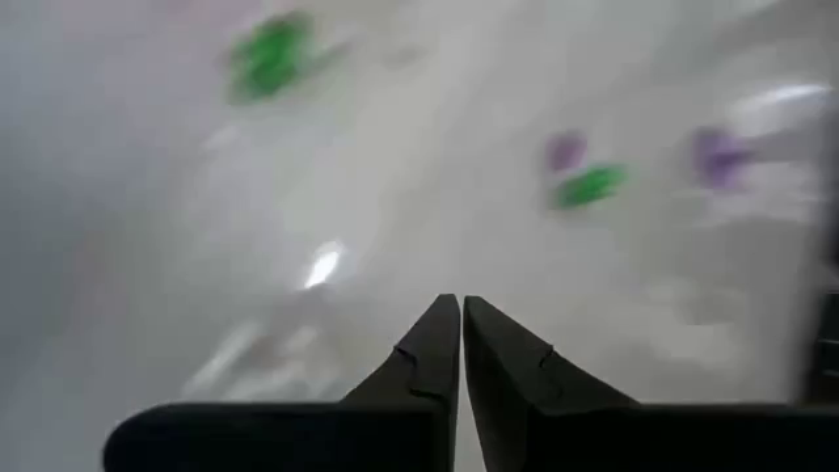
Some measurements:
Q: To point the jaws dead-on at the small purple trinket seen at x=566, y=148, how much should they move horizontally and vertically in the end effector's frame?
A: 6.6 cm to the right, then 2.4 cm up
Q: how far forward along the gripper's pointing direction is the small purple trinket seen at x=566, y=148 relative to the finger tips
A: 13.4 cm
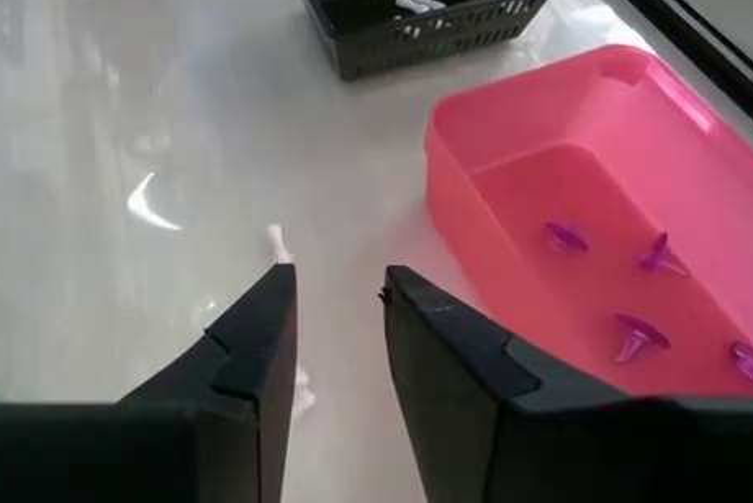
Q: how far forward along the gripper's pointing direction is the pink bin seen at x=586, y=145 relative to the finger tips
A: 20.4 cm
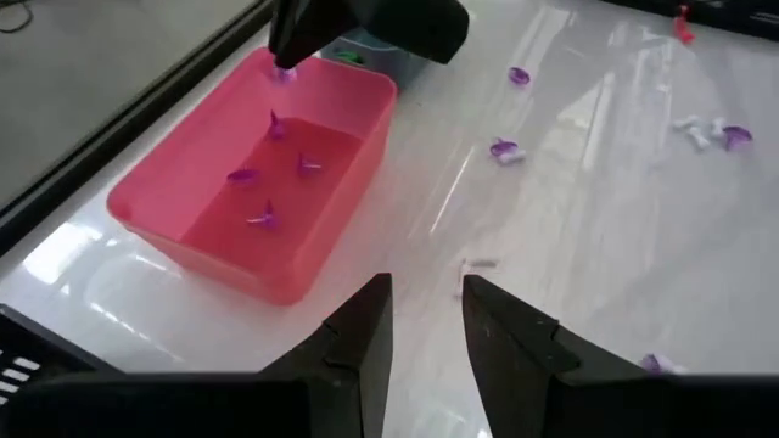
Q: how far forward along the gripper's pointing direction is the black slotted bin seen at x=39, y=357 relative to the finger tips
A: 9.2 cm
